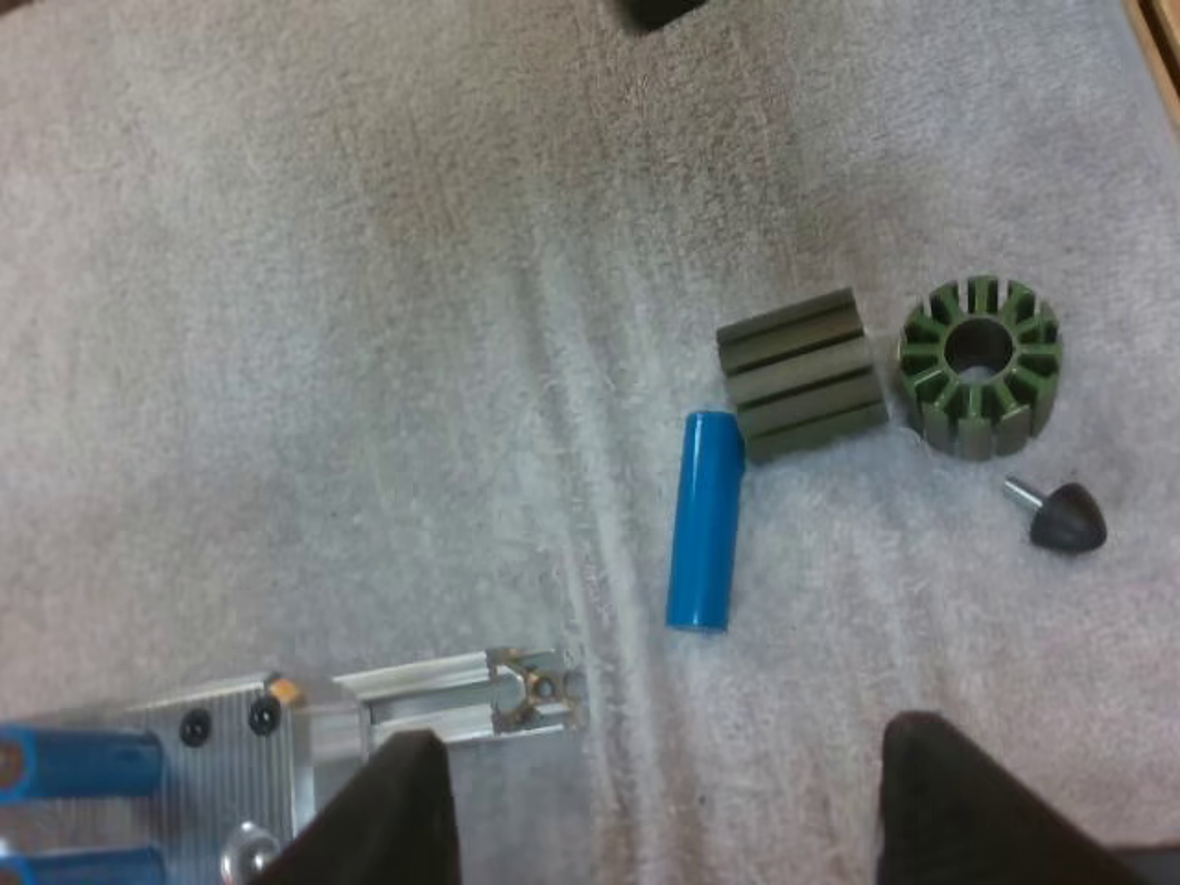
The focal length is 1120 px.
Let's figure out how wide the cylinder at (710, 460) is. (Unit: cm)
Roughly 1.8 centimeters.

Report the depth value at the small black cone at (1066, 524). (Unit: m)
0.298 meters from the camera.

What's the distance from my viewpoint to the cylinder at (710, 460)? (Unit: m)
Somewhere near 0.328 meters.

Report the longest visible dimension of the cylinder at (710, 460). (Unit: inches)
Maybe 2.5 inches.

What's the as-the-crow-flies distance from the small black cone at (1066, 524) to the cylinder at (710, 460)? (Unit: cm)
Straight line: 9.7 centimeters.

